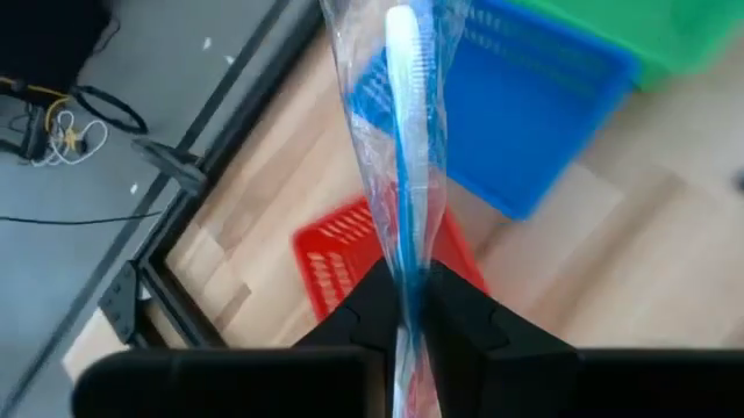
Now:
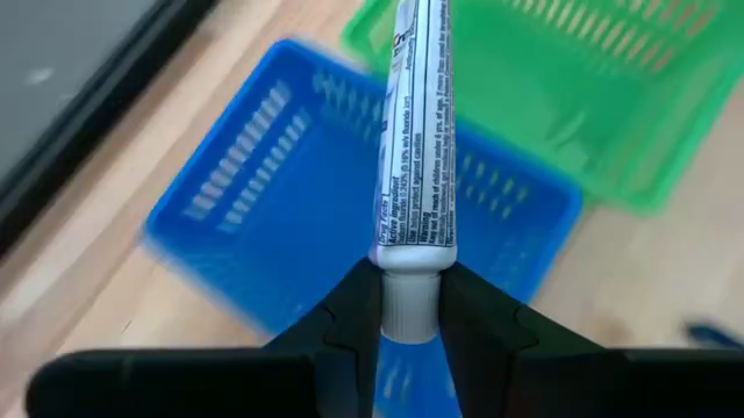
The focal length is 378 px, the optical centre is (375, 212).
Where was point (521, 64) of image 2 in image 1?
out of view
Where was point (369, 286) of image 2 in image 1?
on the gripper
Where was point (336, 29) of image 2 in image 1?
out of view
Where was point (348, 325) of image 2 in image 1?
on the gripper
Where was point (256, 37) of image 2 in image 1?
out of view
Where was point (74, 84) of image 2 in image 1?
[306, 27]
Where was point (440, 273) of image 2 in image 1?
on the gripper
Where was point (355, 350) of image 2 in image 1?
on the gripper
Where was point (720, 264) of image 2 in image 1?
out of view
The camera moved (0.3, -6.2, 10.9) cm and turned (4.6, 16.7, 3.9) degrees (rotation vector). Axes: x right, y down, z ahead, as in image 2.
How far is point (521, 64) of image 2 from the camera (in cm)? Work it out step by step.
In image 1: out of view, so can't triangulate
Estimated depth ≈ 21.0 cm
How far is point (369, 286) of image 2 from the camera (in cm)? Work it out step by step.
In image 1: it moves with the camera, so can't triangulate
Estimated depth ≈ 8.6 cm
